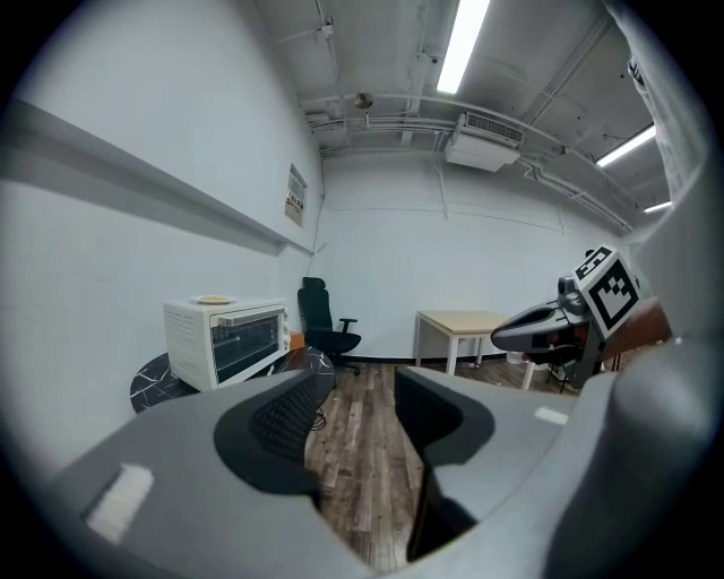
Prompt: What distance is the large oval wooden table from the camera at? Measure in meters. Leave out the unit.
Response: No large oval wooden table in view.

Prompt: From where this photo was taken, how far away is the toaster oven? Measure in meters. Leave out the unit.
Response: 0.40

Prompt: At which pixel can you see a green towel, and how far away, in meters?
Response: No green towel in this image.

